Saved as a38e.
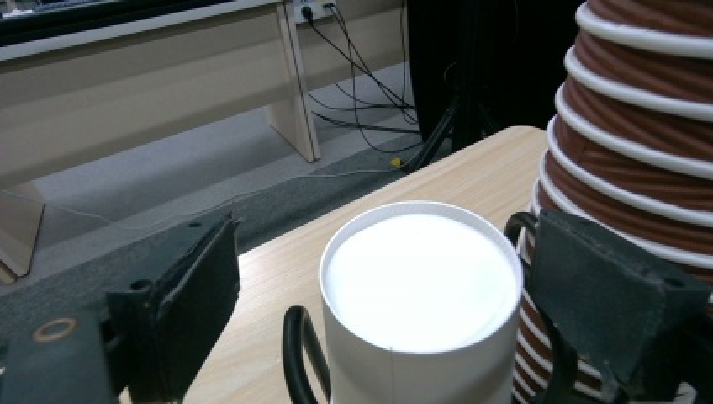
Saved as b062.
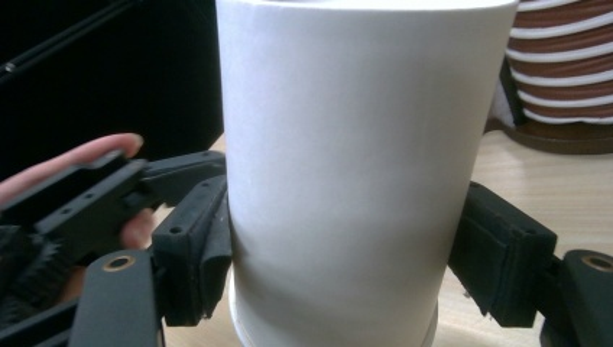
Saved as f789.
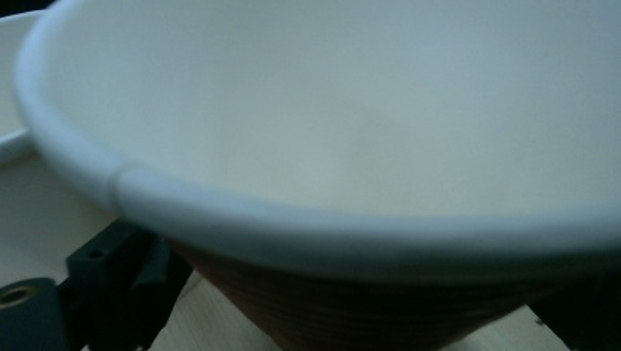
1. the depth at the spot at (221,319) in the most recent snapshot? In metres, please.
0.12m
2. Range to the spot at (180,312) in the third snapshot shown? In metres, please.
0.12m
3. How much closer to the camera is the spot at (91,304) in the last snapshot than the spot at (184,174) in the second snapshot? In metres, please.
0.09m
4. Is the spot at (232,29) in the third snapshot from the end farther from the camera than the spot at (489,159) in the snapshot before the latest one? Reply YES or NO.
YES
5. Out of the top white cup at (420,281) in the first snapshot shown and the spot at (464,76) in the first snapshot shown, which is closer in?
The top white cup at (420,281) in the first snapshot shown
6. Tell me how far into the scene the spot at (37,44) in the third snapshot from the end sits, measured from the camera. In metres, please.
1.01m
